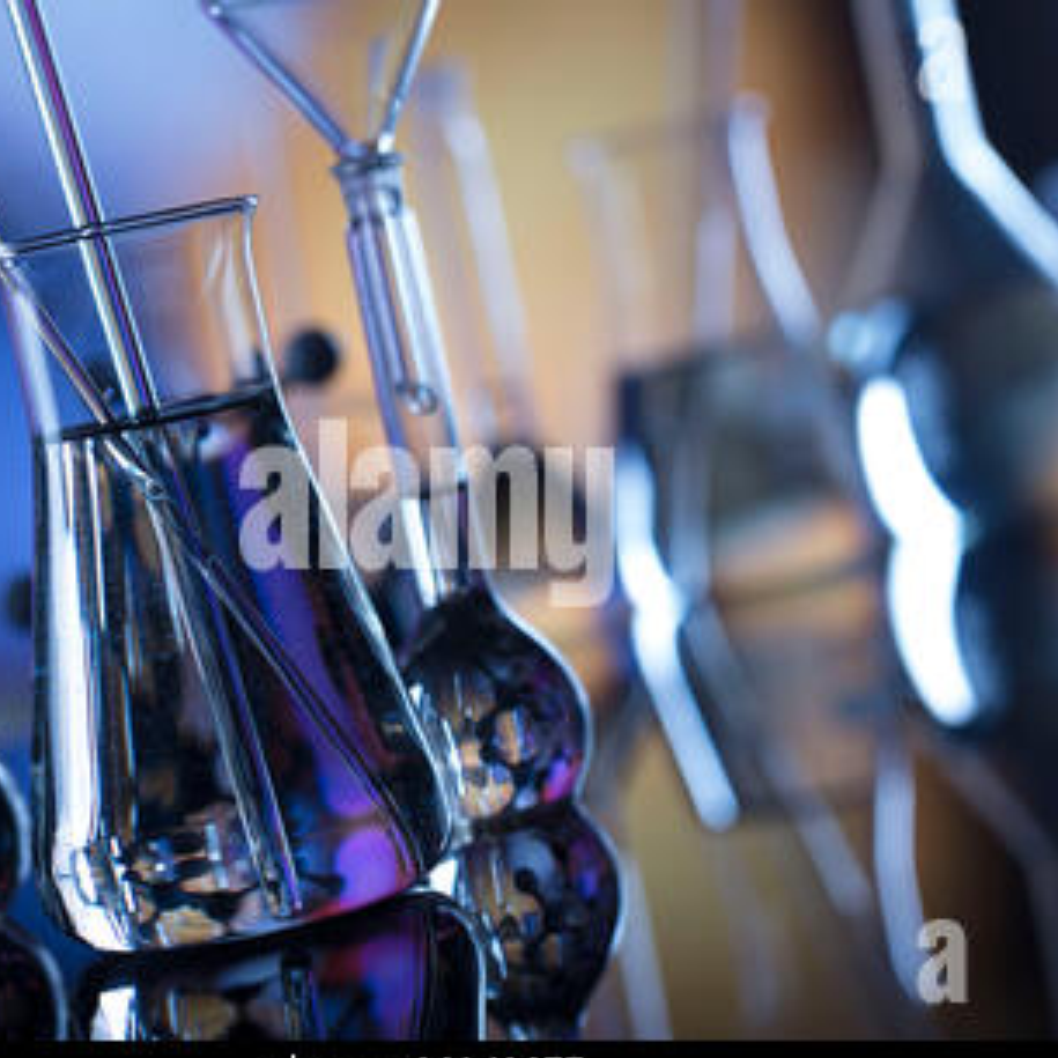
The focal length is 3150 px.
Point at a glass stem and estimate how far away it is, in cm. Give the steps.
Position in the image: (411, 376)
Opposite edges: (369, 157), (452, 594)
Size in pixels = √((452 - 369)² + (594 - 157)²) = 445 px
Physical size ≈ 9.5 cm
Distance from the camera = focal length × physical size / size in pixels = 3150 × 9.5 / 445 = 67.2 cm
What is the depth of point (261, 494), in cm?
60.1
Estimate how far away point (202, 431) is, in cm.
59.6
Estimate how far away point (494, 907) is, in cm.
63.9
